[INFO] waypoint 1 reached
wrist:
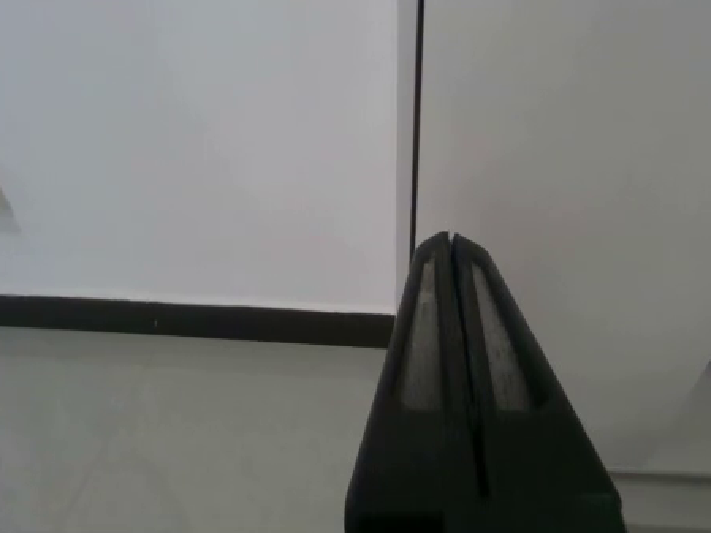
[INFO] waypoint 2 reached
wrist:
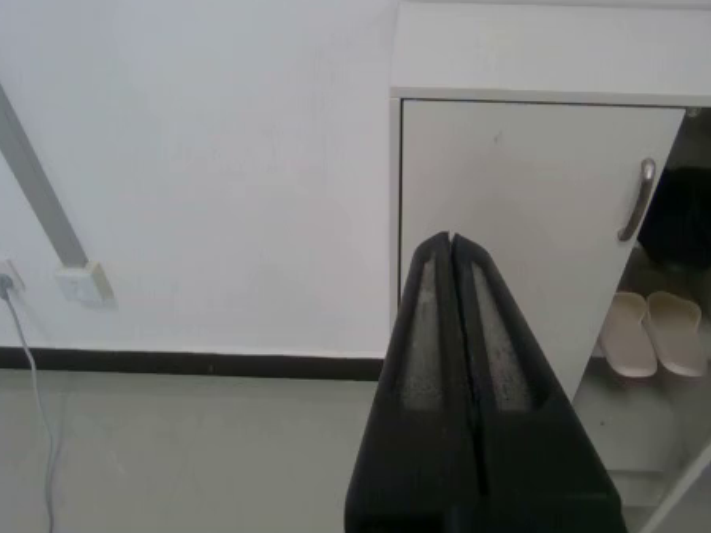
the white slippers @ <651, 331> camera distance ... 0.66 m
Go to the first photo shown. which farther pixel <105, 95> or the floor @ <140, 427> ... the floor @ <140, 427>
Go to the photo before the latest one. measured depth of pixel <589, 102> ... 0.24 m
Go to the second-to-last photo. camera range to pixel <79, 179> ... 0.61 m
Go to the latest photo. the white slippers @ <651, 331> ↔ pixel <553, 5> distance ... 0.43 m
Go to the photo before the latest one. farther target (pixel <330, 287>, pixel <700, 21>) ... pixel <330, 287>
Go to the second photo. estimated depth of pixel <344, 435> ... 0.92 m
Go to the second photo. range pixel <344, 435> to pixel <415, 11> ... 0.69 m
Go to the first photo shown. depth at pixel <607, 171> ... 0.26 m
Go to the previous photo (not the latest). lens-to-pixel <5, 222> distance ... 0.67 m
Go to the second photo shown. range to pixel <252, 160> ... 0.72 m
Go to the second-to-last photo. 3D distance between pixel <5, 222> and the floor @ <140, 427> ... 0.30 m
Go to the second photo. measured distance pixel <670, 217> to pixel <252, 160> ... 0.52 m
